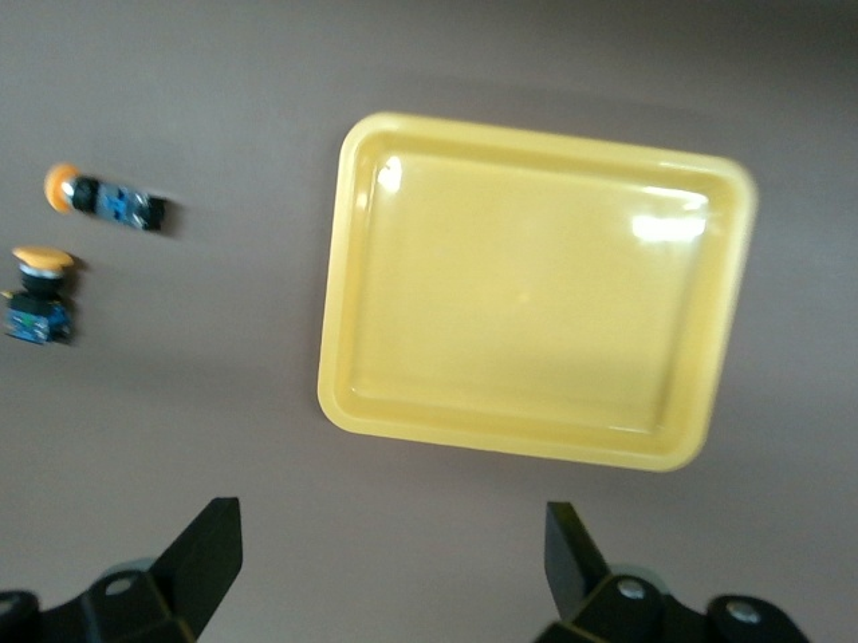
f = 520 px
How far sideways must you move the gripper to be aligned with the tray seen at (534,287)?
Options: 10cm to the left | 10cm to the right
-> 10cm to the right
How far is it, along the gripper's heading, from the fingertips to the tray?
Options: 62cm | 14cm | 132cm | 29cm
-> 29cm
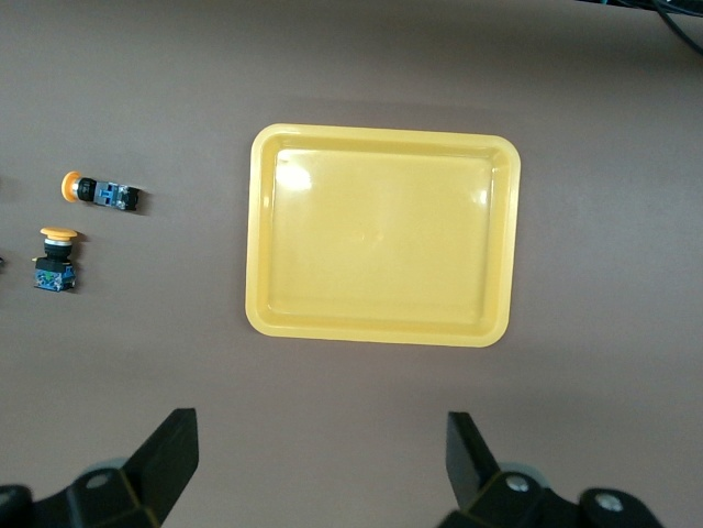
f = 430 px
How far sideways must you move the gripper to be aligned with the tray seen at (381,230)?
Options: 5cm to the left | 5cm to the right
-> 5cm to the right
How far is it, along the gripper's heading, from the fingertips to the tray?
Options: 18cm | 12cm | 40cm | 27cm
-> 40cm
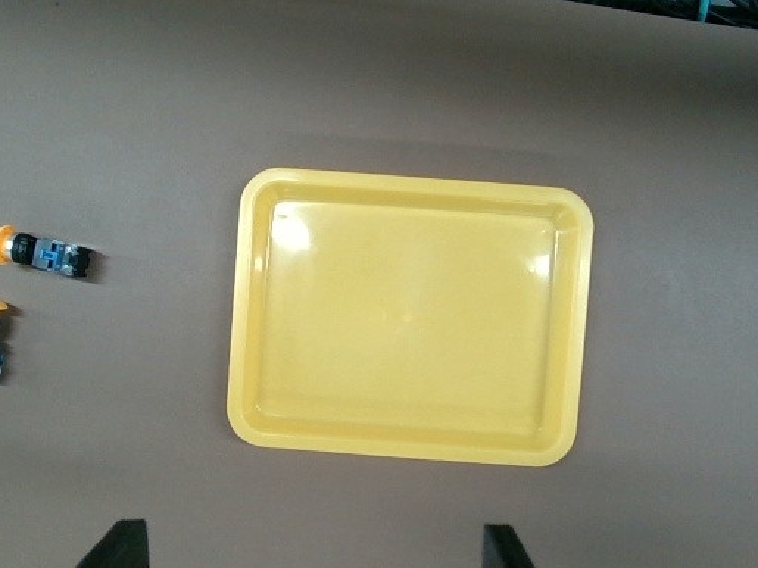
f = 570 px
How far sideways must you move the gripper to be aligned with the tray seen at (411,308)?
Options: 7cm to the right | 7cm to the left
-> 7cm to the right
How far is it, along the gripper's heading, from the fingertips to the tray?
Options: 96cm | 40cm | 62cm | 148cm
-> 40cm
